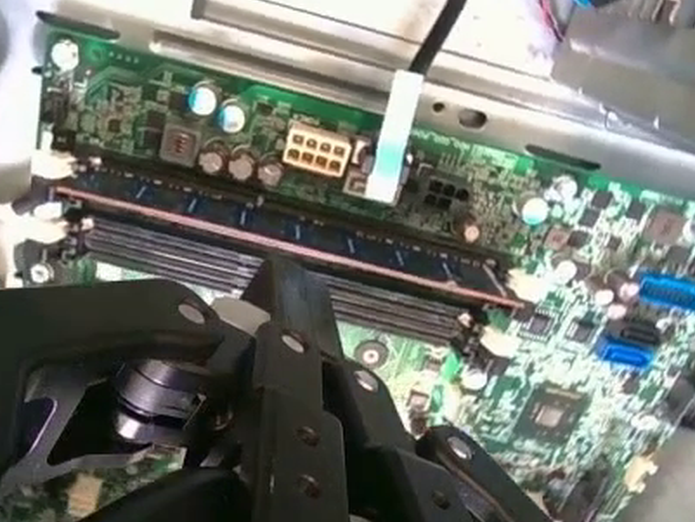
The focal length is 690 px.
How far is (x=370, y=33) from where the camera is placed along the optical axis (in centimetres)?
21.8

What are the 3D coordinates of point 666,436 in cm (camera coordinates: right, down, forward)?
(11.9, 6.6, 26.8)

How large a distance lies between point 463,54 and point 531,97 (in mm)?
26

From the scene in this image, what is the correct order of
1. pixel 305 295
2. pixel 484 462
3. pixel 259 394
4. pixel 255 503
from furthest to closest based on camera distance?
pixel 305 295
pixel 484 462
pixel 259 394
pixel 255 503

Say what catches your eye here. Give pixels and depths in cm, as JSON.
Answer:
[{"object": "ram", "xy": [283, 240], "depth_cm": 19.3}]

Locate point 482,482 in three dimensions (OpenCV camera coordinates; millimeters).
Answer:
(21, 35, 109)

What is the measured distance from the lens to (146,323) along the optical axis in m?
0.10

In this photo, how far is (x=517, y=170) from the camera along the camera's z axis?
0.22 meters

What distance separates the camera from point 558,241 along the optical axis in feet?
0.76

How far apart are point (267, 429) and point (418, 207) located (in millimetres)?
147

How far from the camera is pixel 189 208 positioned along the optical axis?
19.3cm

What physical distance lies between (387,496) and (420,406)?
0.546 ft

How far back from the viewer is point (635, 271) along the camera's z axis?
0.24 meters

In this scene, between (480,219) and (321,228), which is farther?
(480,219)

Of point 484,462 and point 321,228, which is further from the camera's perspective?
point 321,228

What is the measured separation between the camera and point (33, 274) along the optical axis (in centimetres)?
22.4

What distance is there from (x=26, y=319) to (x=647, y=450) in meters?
0.25

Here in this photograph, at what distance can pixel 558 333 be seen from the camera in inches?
9.76
